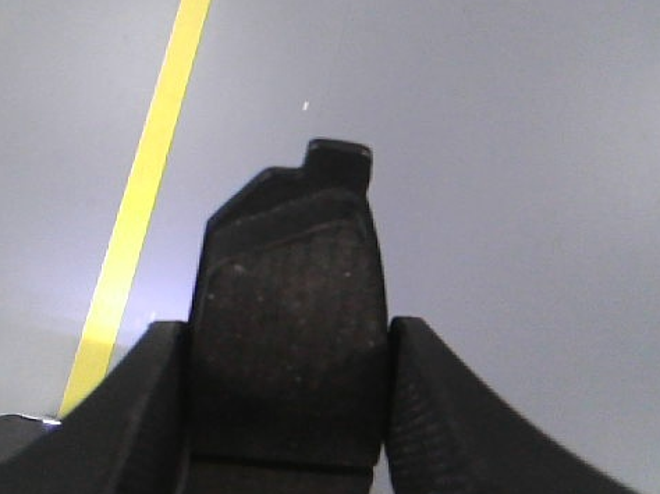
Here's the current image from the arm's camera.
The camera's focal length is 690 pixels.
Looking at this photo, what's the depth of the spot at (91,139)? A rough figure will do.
about 115 cm

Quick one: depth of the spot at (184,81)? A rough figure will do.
about 117 cm

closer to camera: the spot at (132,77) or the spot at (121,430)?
the spot at (121,430)

